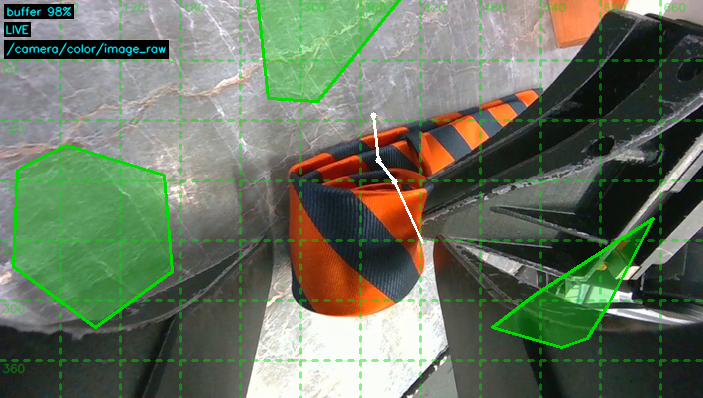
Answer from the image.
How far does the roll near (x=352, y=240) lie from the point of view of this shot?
124 millimetres
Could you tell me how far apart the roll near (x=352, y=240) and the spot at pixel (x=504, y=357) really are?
61 millimetres
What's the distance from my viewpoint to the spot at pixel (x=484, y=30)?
263 millimetres
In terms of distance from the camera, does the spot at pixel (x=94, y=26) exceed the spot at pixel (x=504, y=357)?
yep
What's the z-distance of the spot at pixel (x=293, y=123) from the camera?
157 millimetres
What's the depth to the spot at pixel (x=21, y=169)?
98 millimetres
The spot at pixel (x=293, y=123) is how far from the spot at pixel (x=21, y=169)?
91 millimetres
